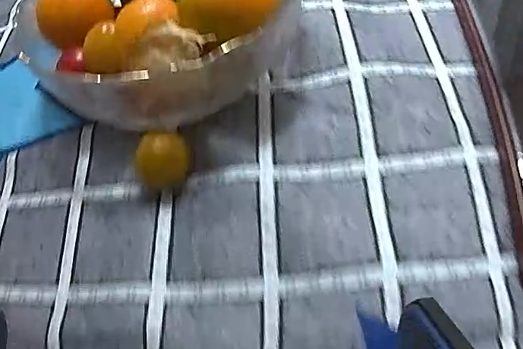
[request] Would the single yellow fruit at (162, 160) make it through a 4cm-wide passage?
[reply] yes
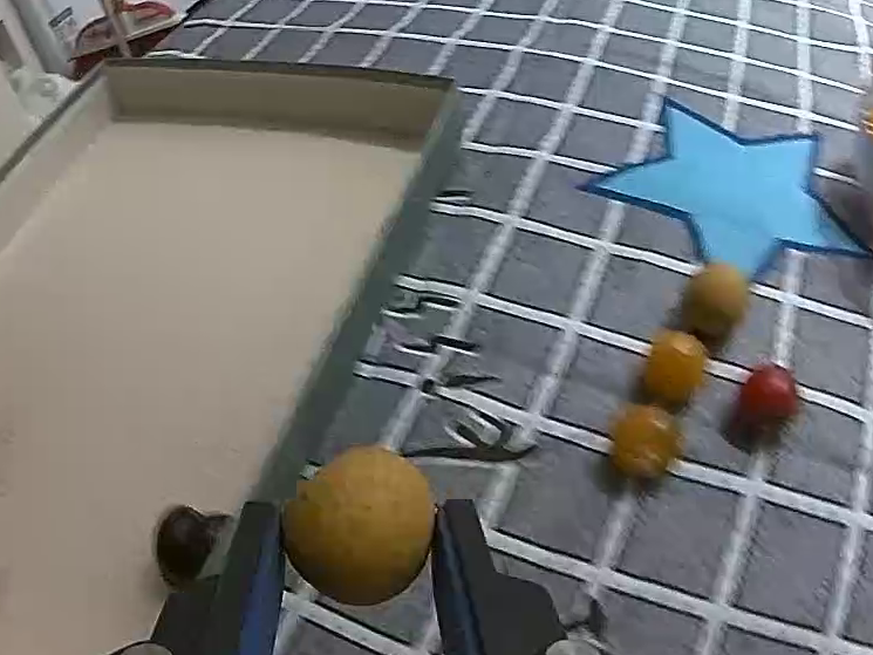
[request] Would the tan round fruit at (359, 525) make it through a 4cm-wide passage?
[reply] yes
